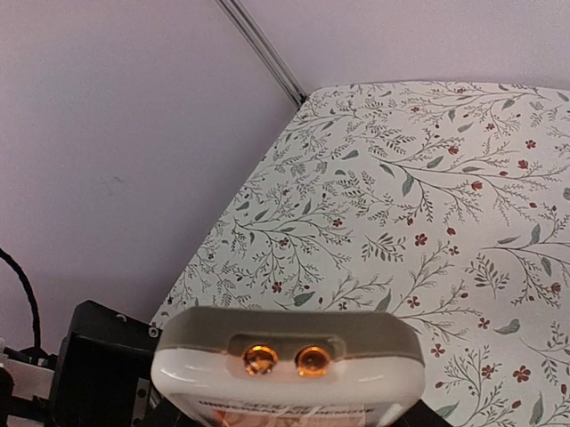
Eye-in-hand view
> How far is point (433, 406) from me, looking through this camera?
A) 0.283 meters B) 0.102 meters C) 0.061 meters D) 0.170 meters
C)
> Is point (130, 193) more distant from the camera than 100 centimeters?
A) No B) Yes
A)
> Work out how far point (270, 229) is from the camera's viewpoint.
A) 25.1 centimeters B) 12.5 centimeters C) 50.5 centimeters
C)
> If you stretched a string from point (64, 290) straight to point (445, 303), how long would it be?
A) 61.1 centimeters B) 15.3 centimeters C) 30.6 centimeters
A)
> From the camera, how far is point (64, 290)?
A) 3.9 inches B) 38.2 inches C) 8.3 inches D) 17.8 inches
D)
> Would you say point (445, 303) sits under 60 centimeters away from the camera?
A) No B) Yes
B)
